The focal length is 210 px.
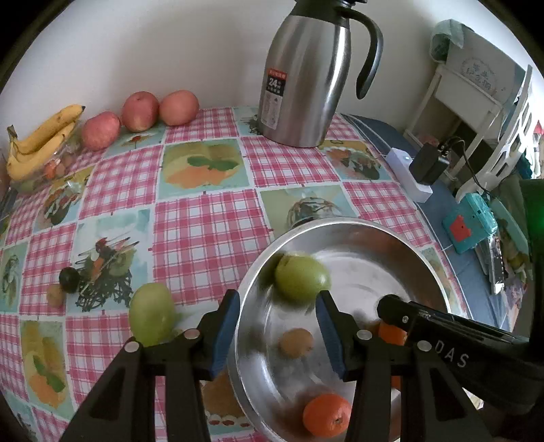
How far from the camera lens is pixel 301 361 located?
0.159 meters

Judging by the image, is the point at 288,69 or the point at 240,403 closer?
the point at 240,403

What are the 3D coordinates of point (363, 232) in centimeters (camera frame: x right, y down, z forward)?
(9.4, -0.7, 21.0)

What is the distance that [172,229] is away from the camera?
8.02 inches

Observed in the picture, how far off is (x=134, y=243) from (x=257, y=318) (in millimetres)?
150

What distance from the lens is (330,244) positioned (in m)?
0.209

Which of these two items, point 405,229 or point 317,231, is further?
point 405,229

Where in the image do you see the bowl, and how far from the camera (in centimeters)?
[421, 258], 19.7 centimeters

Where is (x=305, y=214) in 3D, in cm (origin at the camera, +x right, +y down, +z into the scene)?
(3.5, -2.9, 24.4)

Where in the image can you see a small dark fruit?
(69, 279)

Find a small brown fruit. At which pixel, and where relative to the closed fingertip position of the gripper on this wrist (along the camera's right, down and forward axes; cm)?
[296, 341], offset (1.7, 4.8, 2.3)

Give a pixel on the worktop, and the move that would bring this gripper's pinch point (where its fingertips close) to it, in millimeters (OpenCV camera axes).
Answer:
(204, 231), offset (-74, -43, 79)

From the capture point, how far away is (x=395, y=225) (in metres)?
0.263

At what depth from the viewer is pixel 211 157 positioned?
0.881ft

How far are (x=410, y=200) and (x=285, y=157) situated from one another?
22.2 centimetres

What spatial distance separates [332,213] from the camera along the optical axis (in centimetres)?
25.2

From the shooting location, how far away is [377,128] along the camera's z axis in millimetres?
443

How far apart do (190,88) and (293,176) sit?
0.945ft

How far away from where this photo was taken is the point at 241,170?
0.859 feet

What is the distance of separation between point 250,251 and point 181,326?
0.323 ft

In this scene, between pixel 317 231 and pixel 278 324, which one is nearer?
pixel 278 324
